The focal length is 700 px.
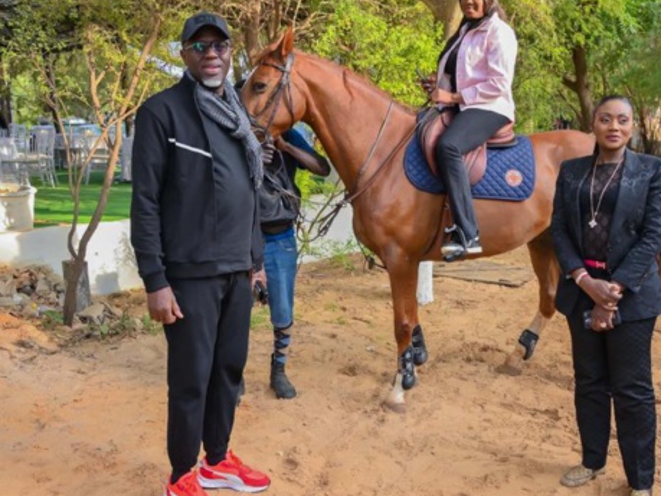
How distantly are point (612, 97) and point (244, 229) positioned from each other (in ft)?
5.79

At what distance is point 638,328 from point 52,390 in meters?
3.73

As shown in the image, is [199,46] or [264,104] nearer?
[199,46]

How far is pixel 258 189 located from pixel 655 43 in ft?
55.3

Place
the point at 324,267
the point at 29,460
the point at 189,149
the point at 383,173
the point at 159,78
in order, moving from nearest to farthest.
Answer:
1. the point at 189,149
2. the point at 29,460
3. the point at 383,173
4. the point at 159,78
5. the point at 324,267

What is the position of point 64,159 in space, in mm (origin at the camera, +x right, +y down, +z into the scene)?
(-6564, -2185, 17562)

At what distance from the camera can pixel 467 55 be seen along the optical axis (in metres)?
4.47

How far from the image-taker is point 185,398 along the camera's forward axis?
308 cm

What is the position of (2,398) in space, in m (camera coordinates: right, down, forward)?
(-2.12, 0.98, 4.61)

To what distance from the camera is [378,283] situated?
8050mm

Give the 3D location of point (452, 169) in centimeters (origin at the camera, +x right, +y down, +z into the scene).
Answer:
(77, -49, 434)

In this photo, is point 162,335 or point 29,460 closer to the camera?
point 29,460

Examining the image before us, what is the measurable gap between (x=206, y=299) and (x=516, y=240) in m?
2.74

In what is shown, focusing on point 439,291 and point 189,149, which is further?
point 439,291

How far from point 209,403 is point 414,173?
205 cm

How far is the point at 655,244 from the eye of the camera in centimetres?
304

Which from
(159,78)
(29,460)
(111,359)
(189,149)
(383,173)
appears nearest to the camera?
(189,149)

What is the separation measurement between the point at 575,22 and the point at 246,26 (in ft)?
26.3

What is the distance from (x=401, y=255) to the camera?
457cm

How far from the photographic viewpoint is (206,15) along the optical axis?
291cm

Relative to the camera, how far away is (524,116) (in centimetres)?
1330

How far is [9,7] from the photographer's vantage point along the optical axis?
1415 cm

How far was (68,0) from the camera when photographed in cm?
576
